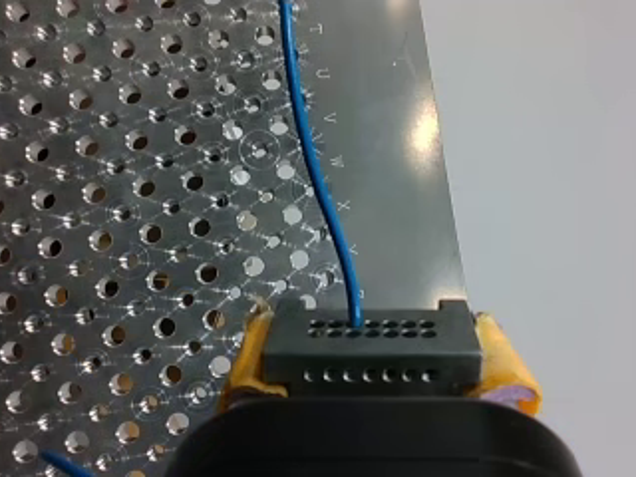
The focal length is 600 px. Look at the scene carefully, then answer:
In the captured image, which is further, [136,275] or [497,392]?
[136,275]

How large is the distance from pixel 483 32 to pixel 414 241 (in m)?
0.106

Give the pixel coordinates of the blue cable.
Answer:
(322, 187)

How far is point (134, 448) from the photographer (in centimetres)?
25.0

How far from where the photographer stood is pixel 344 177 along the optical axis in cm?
26.6

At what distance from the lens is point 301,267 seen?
0.261 meters

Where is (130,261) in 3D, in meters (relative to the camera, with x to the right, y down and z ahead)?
(-0.078, 0.010, 0.256)

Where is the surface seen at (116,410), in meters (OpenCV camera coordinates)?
(-0.082, 0.071, 0.251)

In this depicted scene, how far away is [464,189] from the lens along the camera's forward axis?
275 millimetres

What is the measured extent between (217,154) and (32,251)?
0.085 m

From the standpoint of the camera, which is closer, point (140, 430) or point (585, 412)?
point (140, 430)

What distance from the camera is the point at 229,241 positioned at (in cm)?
26.0

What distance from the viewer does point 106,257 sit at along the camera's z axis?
0.256 m

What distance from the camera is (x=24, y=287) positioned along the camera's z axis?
0.831 feet

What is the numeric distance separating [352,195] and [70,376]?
139mm

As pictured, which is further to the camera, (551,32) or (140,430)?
(551,32)

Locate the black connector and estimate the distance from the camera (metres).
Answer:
(370,362), 0.106 metres

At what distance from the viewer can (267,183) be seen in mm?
263

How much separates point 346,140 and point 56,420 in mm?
168
